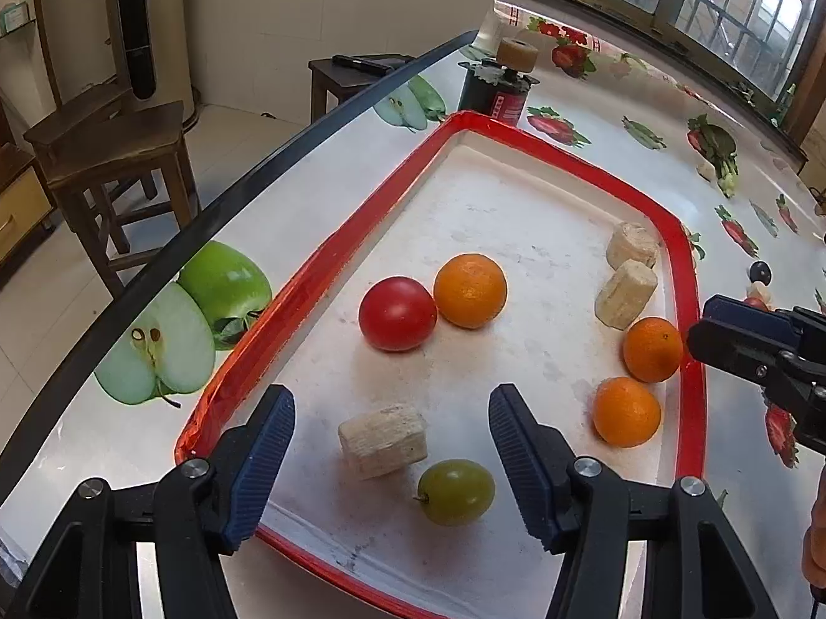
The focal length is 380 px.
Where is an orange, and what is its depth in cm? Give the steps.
Pixel: (470, 284)
Opposite edges: (444, 316), (496, 264)
Apparent size = √((496 - 444)² + (316 - 264)²) = 74 px
Real size ≈ 3.5 cm
Distance = focal length × real size / apparent size = 380 × 3.5 / 74 = 18.0 cm
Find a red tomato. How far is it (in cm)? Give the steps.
Pixel: (397, 314)
Opposite edges: (359, 313), (436, 313)
Apparent size = 436 - 359 = 77 px
Real size ≈ 3.3 cm
Distance = focal length × real size / apparent size = 380 × 3.3 / 77 = 16.3 cm
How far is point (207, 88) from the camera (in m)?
1.66
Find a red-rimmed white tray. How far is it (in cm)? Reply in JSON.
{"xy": [480, 185], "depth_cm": 26.2}
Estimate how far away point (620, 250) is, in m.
0.22
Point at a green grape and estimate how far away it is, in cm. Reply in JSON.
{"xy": [456, 492], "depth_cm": 11.7}
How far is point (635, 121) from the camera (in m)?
0.45
